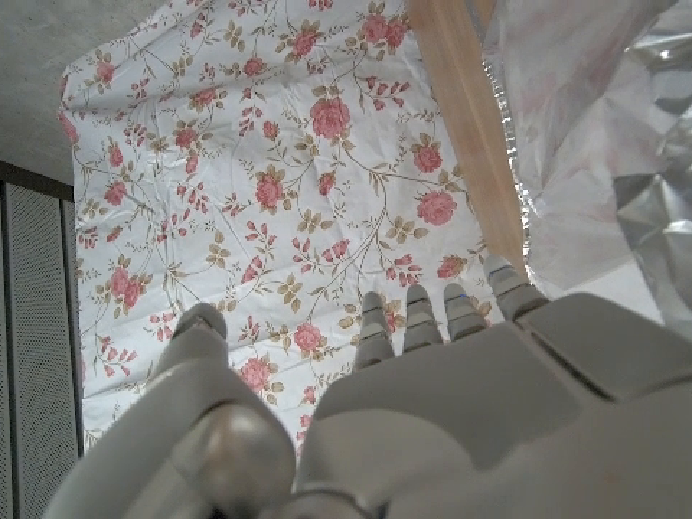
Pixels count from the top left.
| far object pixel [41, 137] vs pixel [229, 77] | Pixel [41, 137]. |
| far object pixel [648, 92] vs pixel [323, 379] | Pixel [323, 379]. |
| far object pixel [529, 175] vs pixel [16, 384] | Pixel [16, 384]. |
